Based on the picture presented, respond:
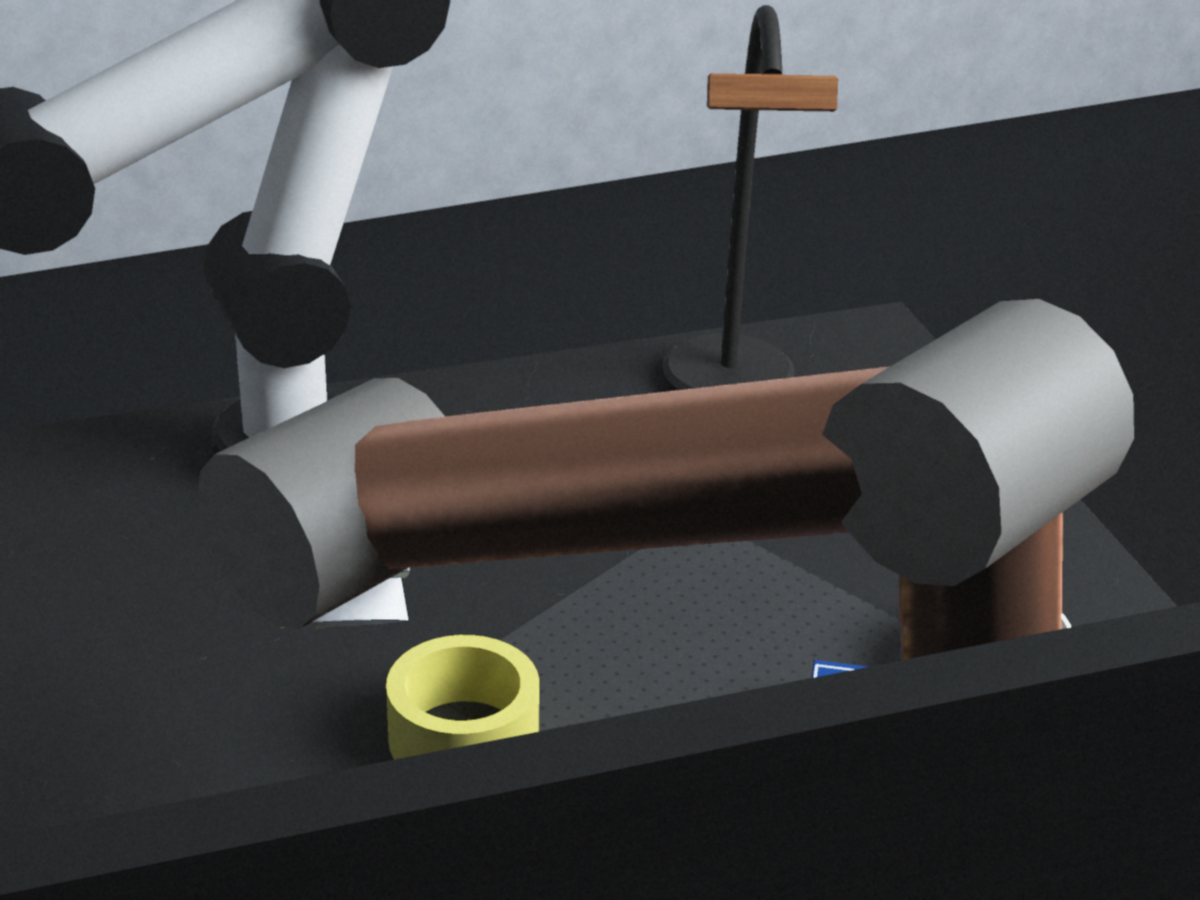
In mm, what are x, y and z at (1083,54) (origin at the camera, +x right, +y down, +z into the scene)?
(1036, -848, 4381)

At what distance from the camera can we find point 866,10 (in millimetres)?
4109

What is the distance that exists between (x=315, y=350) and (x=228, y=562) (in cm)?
62.9

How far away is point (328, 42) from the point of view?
1.442m

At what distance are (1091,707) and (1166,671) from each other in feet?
0.079

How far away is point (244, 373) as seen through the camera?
1.576 m

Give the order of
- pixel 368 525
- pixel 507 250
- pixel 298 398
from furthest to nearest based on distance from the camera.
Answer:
pixel 507 250, pixel 298 398, pixel 368 525

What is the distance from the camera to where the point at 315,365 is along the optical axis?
157.7 centimetres

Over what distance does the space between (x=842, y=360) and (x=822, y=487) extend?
1.006 m

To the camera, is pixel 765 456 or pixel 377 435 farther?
pixel 377 435

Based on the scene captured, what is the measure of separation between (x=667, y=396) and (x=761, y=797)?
319 millimetres

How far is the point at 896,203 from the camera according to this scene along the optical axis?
4035 mm

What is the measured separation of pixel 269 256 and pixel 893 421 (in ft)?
2.716

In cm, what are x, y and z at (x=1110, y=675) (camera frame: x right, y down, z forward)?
(14.3, 6.3, 57.3)

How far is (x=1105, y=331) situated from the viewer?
3631 millimetres

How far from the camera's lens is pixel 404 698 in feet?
4.360

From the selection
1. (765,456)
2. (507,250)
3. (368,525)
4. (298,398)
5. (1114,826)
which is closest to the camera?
(1114,826)

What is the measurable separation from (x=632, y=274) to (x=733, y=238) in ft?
6.855

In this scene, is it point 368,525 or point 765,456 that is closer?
point 765,456

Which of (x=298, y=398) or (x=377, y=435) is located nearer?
(x=377, y=435)

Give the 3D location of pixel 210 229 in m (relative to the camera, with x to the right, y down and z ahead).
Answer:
(-0.725, -0.410, 3.802)

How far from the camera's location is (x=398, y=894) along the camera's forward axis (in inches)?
20.91

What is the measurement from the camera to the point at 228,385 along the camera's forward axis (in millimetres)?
3401
